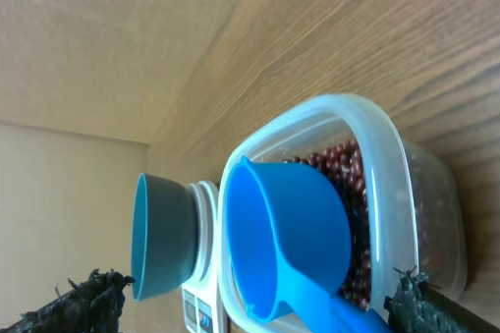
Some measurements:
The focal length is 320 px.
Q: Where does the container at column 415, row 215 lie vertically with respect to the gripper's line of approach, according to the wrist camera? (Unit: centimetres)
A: Up by 1.6 centimetres.
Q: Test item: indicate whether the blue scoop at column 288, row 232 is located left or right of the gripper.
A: Right.
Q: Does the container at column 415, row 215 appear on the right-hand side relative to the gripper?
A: Yes.
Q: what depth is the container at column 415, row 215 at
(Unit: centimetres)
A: 10.4 centimetres.
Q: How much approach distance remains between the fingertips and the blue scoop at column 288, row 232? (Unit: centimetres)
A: 5.1 centimetres.
